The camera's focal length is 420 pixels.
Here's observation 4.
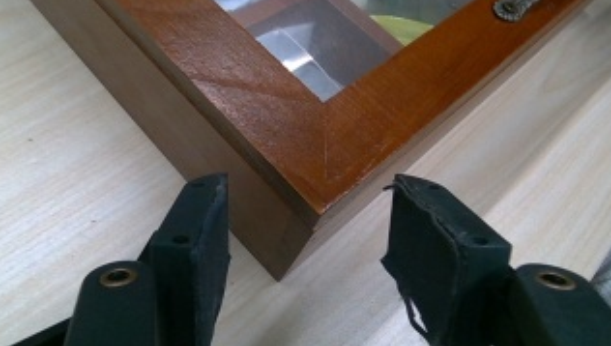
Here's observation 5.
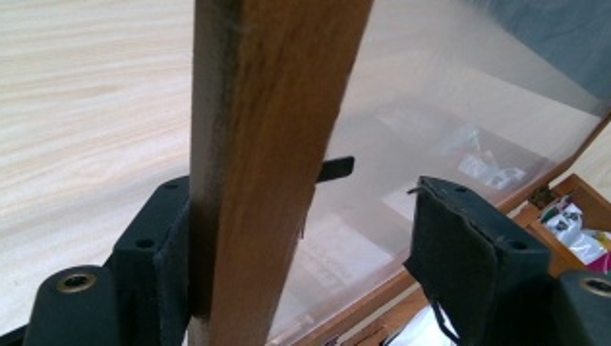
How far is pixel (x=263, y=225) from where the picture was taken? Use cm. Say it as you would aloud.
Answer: Seven centimetres.
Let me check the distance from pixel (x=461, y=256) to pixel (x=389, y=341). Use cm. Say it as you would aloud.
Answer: Ten centimetres.
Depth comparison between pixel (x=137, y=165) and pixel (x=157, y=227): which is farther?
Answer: Pixel (x=137, y=165).
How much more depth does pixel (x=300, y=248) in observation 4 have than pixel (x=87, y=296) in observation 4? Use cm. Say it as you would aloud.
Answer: Six centimetres.
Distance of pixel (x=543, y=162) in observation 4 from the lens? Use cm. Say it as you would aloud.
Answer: Twenty centimetres.
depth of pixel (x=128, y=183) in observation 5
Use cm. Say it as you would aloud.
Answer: Twenty-three centimetres.
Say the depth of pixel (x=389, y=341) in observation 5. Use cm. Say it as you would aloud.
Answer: Sixteen centimetres.
